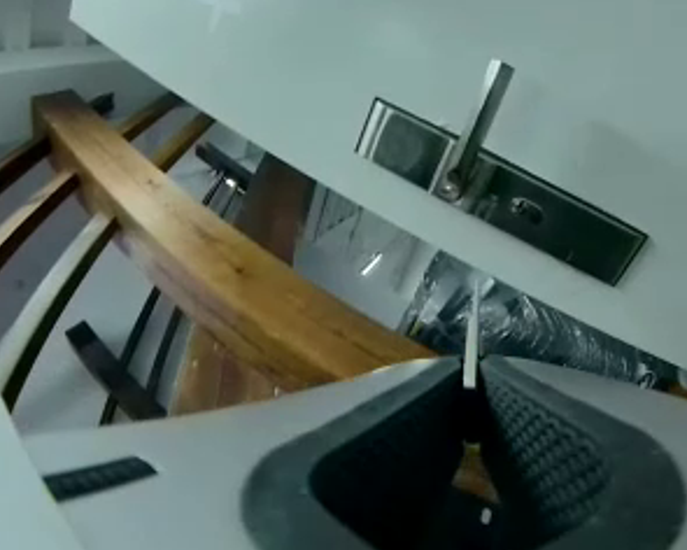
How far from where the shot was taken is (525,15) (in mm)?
244

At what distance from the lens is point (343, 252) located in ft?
9.95

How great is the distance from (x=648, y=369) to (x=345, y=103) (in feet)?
4.03

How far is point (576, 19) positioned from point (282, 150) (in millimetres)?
389

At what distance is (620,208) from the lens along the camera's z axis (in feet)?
0.91

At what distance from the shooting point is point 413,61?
32.6 centimetres

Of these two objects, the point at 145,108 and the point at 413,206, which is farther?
the point at 145,108

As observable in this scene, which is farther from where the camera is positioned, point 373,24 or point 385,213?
point 385,213

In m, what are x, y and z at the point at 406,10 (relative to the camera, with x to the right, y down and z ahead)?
(0.049, -0.276, 0.304)

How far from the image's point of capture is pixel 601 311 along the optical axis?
337 millimetres

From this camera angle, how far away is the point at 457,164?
0.29 meters

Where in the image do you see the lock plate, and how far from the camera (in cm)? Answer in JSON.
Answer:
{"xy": [515, 201], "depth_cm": 32.9}

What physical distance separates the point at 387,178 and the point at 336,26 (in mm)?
190

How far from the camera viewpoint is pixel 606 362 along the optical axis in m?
0.94

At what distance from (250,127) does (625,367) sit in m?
1.23

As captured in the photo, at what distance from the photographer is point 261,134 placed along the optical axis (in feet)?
1.56

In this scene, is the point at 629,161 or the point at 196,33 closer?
the point at 629,161

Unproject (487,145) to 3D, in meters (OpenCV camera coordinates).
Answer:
(0.144, -0.131, 0.323)

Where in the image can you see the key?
(471, 329)
